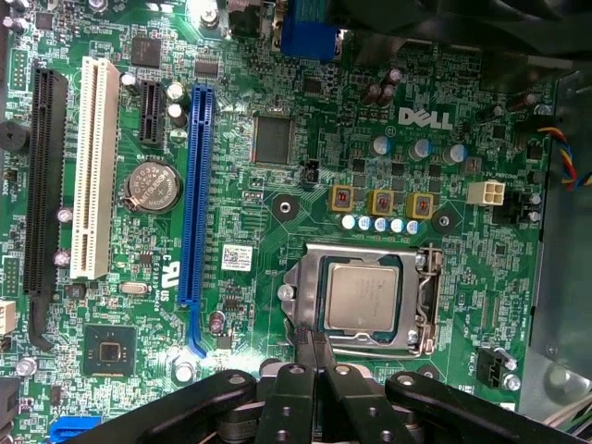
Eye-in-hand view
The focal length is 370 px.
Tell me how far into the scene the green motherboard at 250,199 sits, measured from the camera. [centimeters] It's about 16.3 cm away.
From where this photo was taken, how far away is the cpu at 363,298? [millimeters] 165 mm.
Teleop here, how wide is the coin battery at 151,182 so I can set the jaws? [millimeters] 23 mm or so.
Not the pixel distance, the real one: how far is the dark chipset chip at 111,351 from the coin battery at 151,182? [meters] Roughly 0.076 m.
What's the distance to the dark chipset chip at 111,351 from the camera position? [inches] 6.3 in, roughly.
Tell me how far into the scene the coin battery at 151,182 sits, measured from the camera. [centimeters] 15.3 cm, roughly.
